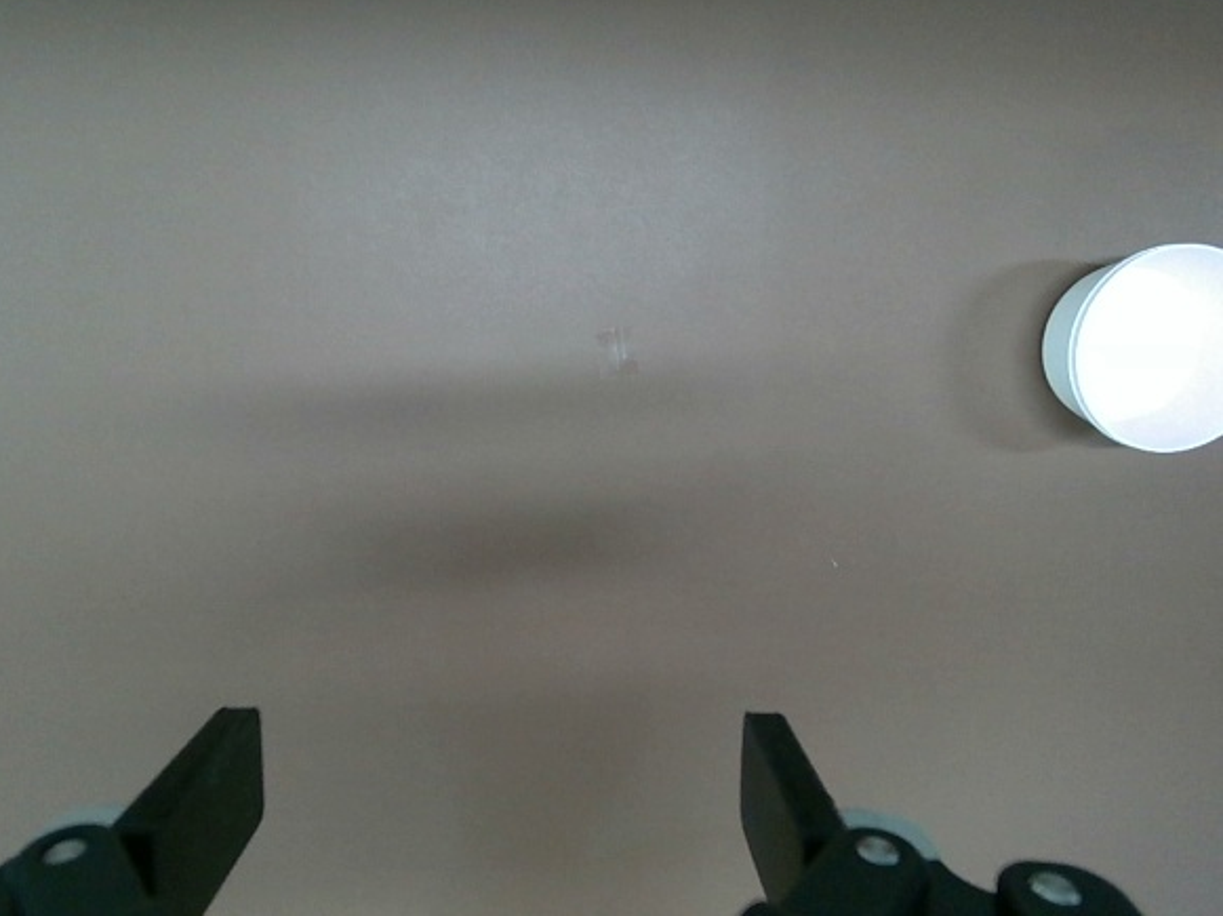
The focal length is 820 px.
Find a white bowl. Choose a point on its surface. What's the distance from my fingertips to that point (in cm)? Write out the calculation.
Where the fingertips would meet: at (504, 728), depth ≈ 16.4 cm
White bowl: at (1131, 352), depth ≈ 50.3 cm
Ahead = object depth - fingertip depth = 50.3 - 16.4 = 33.9 cm
Right of the fingertips ≈ 36.9 cm
Down from the fingertips ≈ -10.4 cm
Total distance = √(ahead² + right² + down²) = √(33.9² + 36.9² + (-10.4)²) = 51.2 cm
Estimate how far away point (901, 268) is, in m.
0.505
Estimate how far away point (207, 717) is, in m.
0.535
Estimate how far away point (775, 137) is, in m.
0.490
